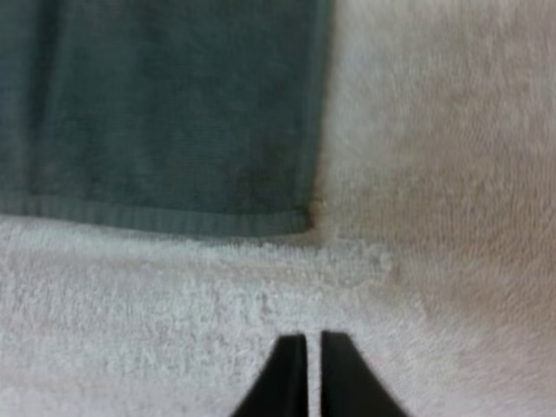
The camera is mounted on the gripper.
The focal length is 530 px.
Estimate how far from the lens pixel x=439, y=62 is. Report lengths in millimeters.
~276 mm.
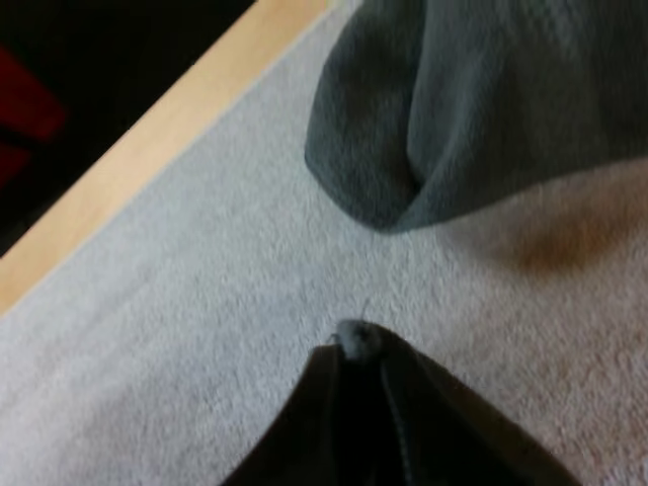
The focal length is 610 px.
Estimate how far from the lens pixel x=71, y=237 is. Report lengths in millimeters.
~467 mm.
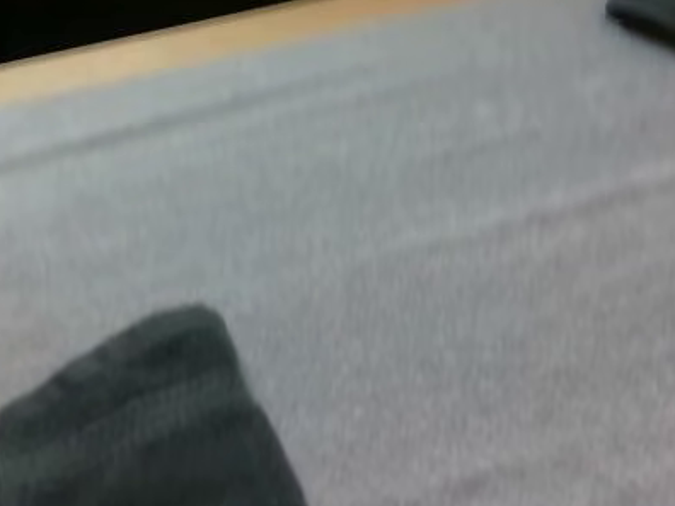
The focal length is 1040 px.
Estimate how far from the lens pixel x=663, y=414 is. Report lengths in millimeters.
~456 mm.
